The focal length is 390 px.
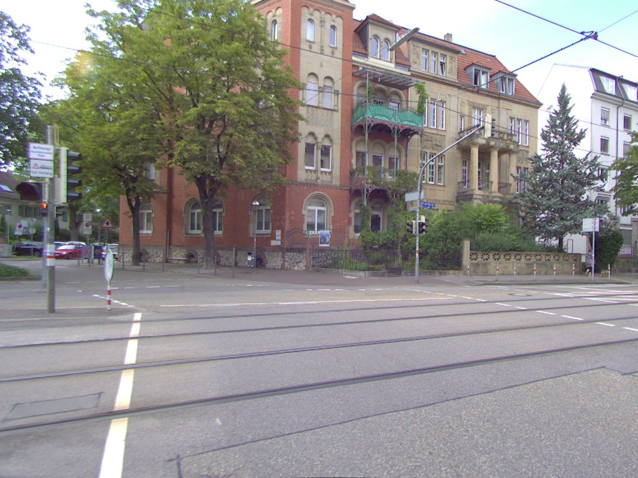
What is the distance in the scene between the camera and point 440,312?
28.3 feet

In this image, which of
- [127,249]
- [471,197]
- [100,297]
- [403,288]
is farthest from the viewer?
[127,249]

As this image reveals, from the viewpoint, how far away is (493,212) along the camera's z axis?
83.1ft

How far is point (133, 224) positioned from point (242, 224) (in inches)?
288

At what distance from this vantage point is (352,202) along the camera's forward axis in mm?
26299

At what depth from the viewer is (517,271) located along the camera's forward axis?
24.0 metres

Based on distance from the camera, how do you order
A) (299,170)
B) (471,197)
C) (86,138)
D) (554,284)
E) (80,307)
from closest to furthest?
1. (80,307)
2. (554,284)
3. (86,138)
4. (299,170)
5. (471,197)

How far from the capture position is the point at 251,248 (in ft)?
84.6

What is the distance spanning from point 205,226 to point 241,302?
14.8m

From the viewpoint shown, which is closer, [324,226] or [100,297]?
[100,297]

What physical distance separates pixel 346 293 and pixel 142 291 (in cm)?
608

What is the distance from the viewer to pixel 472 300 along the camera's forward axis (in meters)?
10.5

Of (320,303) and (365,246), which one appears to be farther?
(365,246)

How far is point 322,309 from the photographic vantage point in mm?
8731

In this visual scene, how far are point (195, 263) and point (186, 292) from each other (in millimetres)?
12851

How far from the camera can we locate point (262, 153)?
63.8 feet

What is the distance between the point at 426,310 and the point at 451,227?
576 inches

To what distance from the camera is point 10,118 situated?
55.2 ft

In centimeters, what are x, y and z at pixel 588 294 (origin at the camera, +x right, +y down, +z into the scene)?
(888, 174, 1256)

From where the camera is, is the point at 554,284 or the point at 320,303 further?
the point at 554,284

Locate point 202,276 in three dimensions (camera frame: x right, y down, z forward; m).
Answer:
(-5.16, 1.61, 17.67)

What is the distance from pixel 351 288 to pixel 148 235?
21.8 meters

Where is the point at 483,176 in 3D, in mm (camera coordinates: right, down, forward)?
(13236, -4853, 31145)
